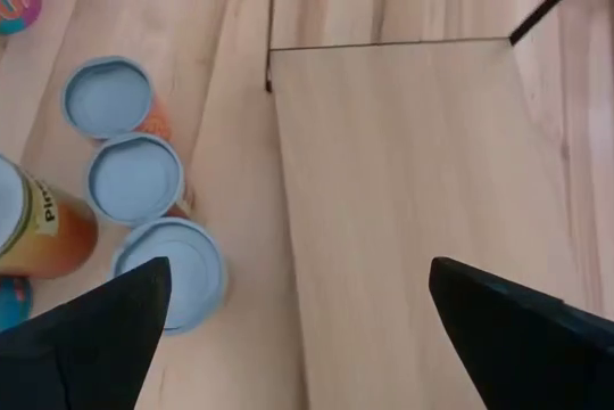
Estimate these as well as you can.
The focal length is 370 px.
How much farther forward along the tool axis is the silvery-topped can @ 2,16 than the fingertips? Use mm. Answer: About 251 mm
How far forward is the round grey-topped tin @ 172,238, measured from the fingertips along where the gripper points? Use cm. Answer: About 9.8 cm
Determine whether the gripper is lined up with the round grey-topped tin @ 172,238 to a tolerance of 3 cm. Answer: No
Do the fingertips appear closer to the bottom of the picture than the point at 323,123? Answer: Yes
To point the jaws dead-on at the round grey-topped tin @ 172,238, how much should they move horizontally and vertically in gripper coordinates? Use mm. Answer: Left by 68 mm / down by 36 mm
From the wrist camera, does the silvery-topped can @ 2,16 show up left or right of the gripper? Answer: Left
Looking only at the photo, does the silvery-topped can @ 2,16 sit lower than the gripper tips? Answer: No
